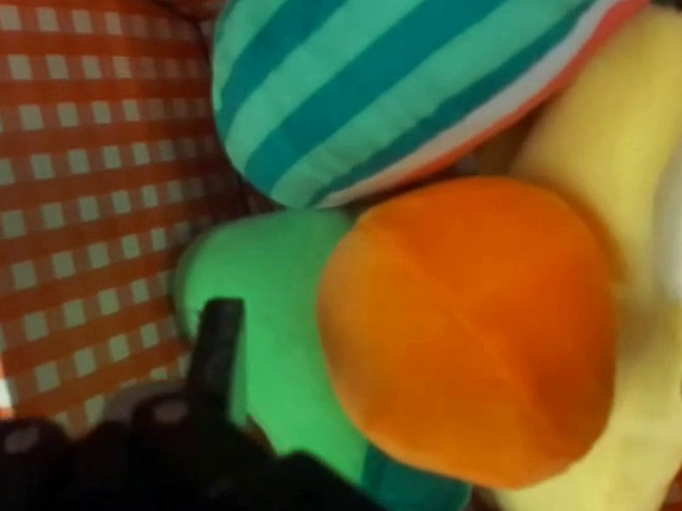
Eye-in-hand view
Locate the round orange plush and estimate the distance from the camera (cm).
<470, 312>, 14 centimeters

Tell me the distance from the camera to the watermelon-slice plush seen at <483, 18>.
12 centimeters

How far away does the spot at pixel <5, 221> sit from the point where this was shot?
17 centimeters

